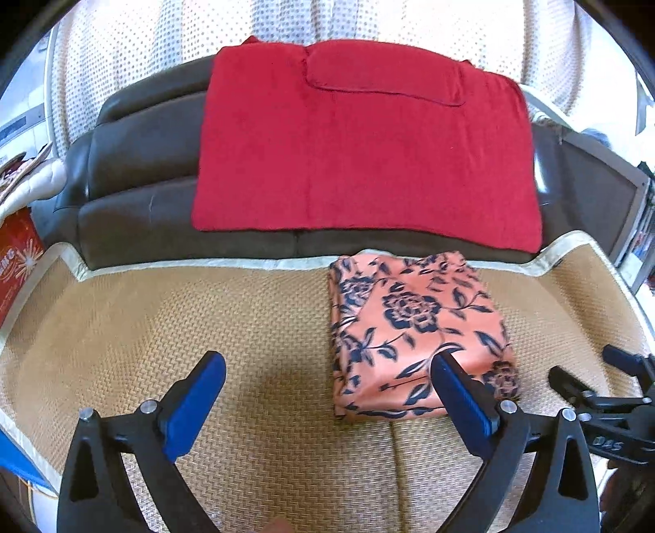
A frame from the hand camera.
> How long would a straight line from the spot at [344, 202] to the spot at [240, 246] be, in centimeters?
24.8 cm.
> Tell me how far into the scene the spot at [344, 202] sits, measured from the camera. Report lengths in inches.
19.8 in.
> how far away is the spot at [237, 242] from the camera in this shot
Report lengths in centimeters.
53.8 cm.
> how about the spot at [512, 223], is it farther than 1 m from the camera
No.
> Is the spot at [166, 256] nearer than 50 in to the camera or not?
Yes.
